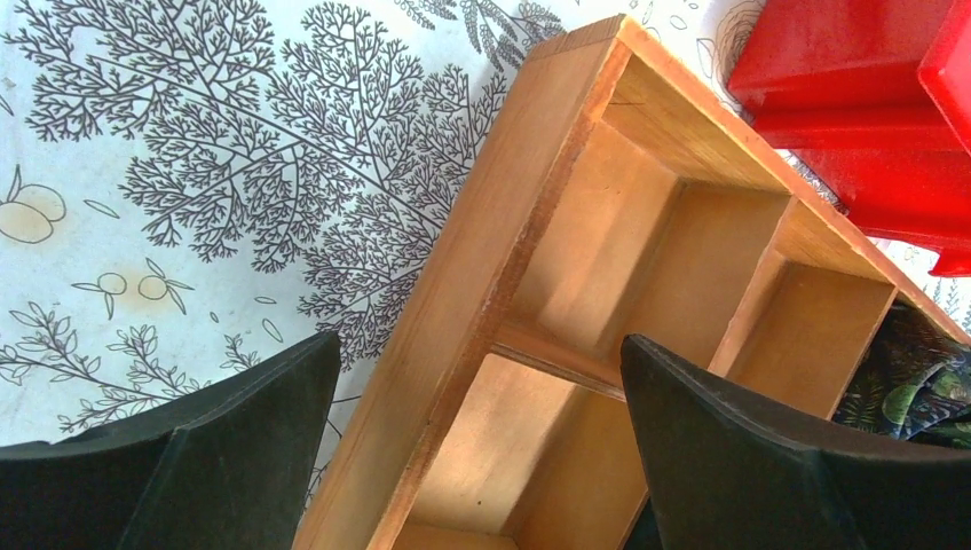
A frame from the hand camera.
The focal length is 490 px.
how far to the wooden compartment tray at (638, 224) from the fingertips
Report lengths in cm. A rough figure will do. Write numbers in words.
Nine centimetres

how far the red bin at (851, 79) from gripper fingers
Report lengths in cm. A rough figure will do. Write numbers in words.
Fourteen centimetres

